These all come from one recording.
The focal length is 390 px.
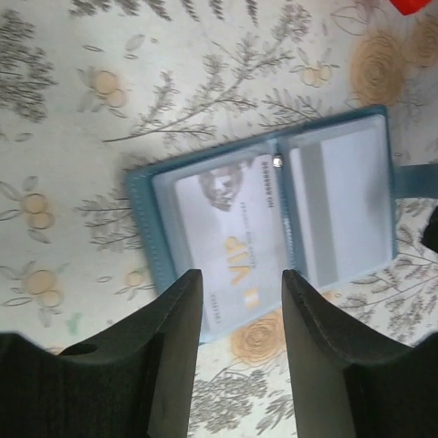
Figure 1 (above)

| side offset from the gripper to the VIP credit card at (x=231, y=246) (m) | left 0.007 |
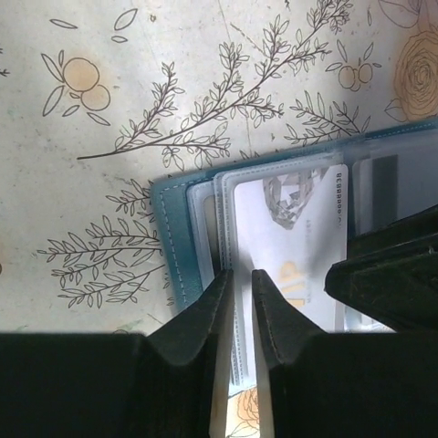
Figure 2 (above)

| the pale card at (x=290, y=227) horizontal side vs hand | right |
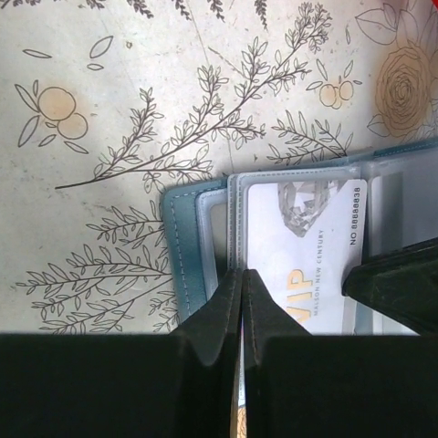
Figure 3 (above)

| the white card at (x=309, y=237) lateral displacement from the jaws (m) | right 0.027 |
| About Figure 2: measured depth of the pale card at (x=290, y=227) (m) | 0.162 |
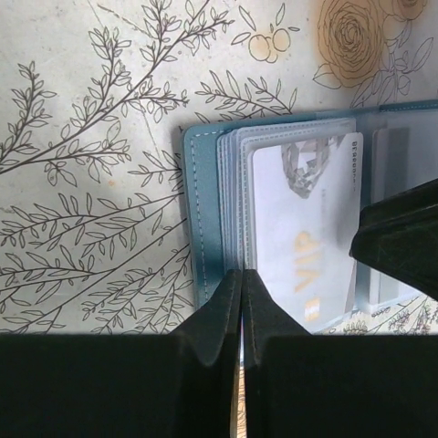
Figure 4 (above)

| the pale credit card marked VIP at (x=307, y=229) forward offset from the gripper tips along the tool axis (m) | 0.018 |
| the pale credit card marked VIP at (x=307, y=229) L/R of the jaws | right |
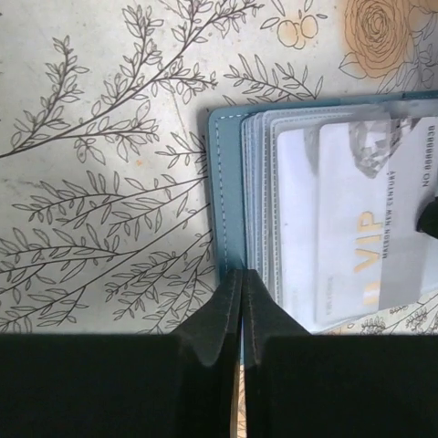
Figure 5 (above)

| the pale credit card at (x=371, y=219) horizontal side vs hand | right |
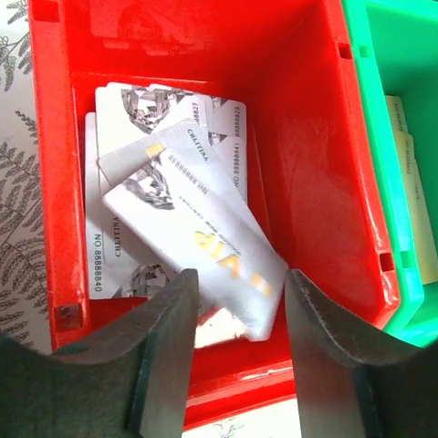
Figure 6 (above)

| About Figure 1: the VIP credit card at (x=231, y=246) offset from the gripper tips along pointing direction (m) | 0.039 |
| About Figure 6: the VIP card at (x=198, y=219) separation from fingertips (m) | 0.036 |
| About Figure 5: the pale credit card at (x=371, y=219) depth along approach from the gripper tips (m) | 0.023 |
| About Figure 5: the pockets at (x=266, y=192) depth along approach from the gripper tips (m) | 0.017 |
